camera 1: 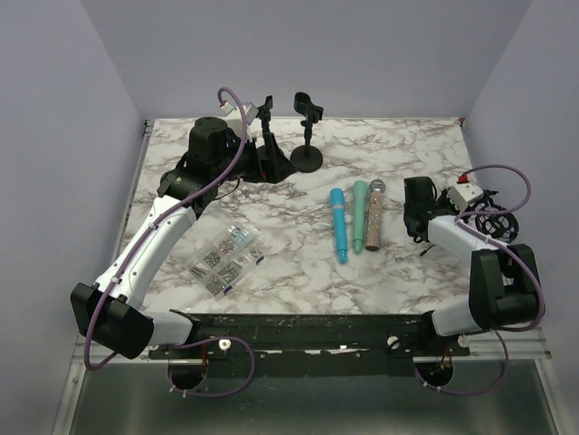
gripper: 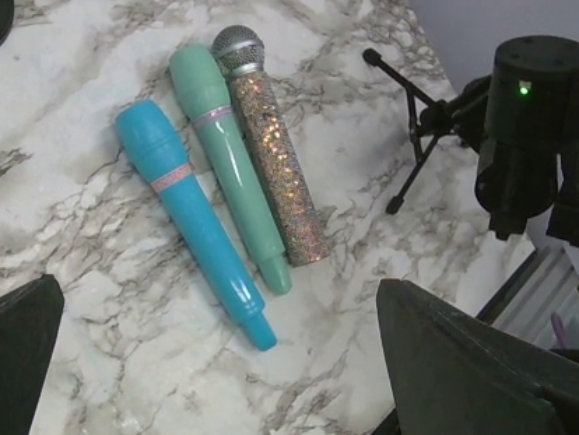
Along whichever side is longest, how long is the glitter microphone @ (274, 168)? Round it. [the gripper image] 23 centimeters
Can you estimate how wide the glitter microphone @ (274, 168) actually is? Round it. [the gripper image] 4 centimeters
